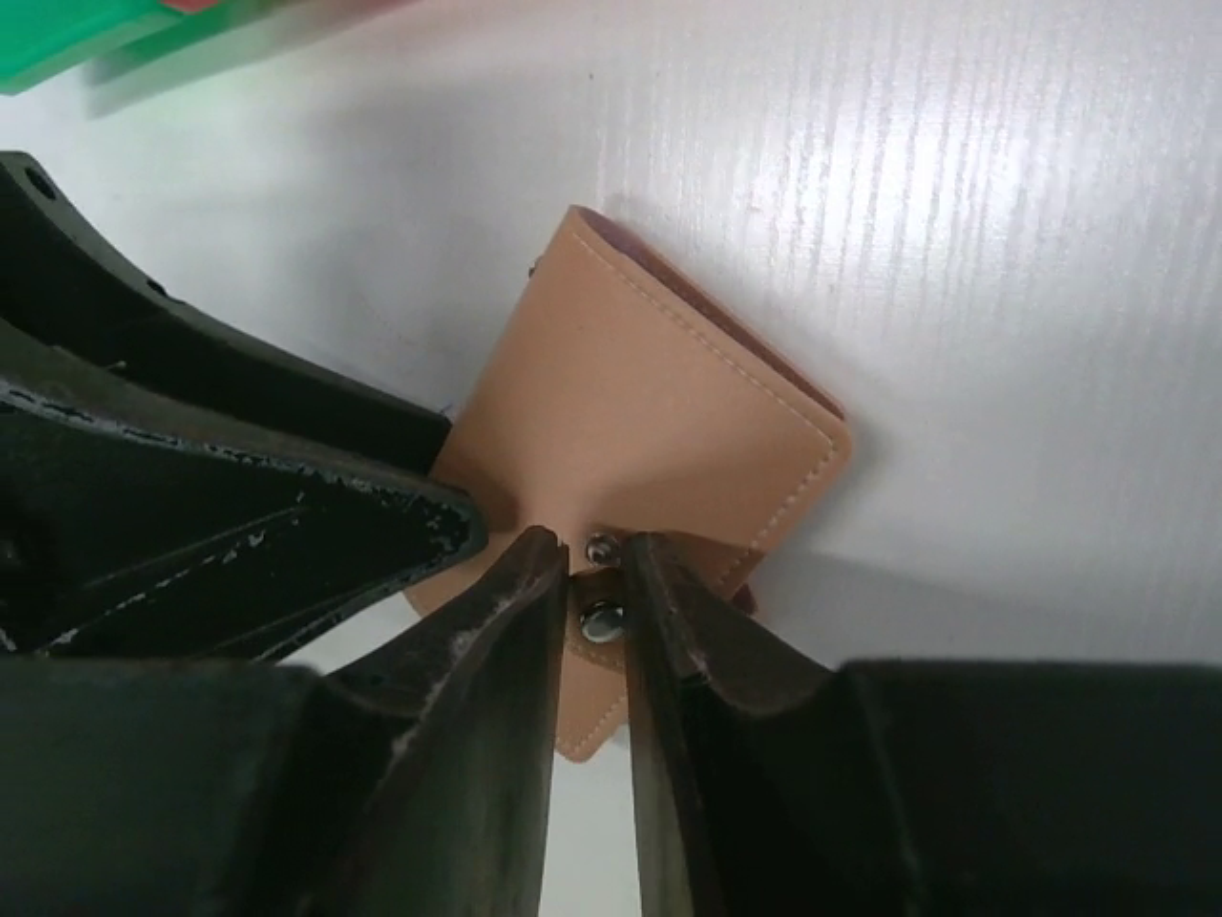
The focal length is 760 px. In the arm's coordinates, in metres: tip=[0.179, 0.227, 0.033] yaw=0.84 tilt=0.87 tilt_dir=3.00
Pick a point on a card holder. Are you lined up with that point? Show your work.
Card holder: pixel (631, 409)
Where the gripper would land if lowered vertically: (608, 546)
Error right in the image ≈ 0.003 m
Error up in the image ≈ 0.028 m
Image right, in the arm's axes = (cos(yaw), sin(yaw)) = (cos(0.84), sin(0.84)) = (0.667, 0.745)
Image up, in the arm's axes = (-sin(yaw), cos(yaw)) = (-0.745, 0.667)
Move = error right × image right + error up × image up = 0.003 × (0.667, 0.745) + 0.028 × (-0.745, 0.667) = (-0.019, 0.021) m
Target = tip + move = (0.179, 0.227) + (-0.019, 0.021) = (0.160, 0.248) m
Length of the move = √((-0.019)² + 0.021²) = 0.028 m
Lined up (within 0.02 m)? 0.028 ≥ 0.02, so no
